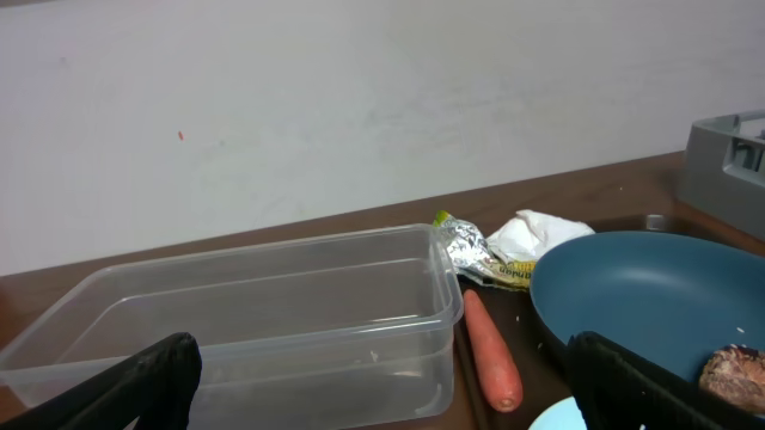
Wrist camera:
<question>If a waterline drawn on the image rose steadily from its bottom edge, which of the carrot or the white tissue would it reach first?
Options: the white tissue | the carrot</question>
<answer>the carrot</answer>
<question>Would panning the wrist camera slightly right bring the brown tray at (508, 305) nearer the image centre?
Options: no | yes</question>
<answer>yes</answer>
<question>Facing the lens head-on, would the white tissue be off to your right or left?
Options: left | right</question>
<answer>left</answer>
